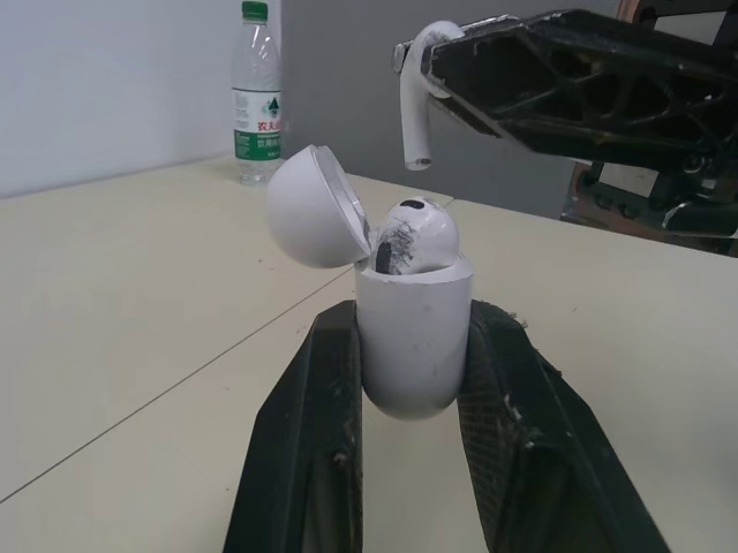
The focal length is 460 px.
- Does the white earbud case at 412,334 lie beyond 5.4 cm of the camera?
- Yes
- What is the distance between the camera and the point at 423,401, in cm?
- 7.7 cm
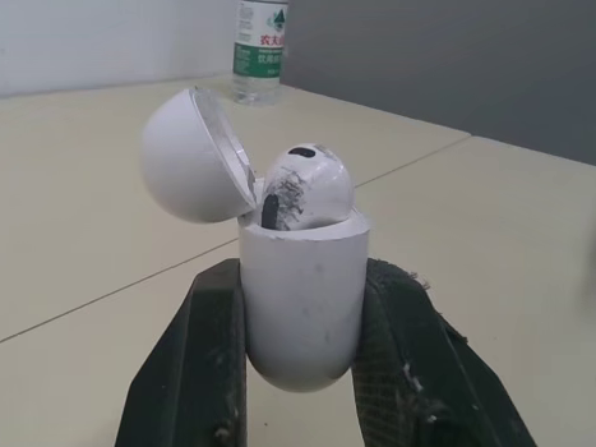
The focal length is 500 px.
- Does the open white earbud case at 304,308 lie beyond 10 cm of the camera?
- No
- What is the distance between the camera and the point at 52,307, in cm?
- 24.2 cm
